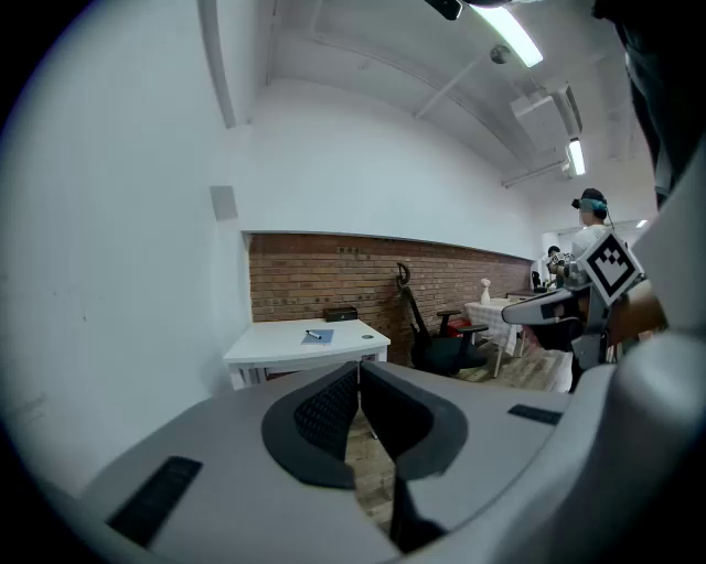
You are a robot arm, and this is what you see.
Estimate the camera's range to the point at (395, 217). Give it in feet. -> 4.6 feet
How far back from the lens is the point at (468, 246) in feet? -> 5.8 feet
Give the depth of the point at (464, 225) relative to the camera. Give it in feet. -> 5.8 feet
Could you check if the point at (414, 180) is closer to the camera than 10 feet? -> Yep
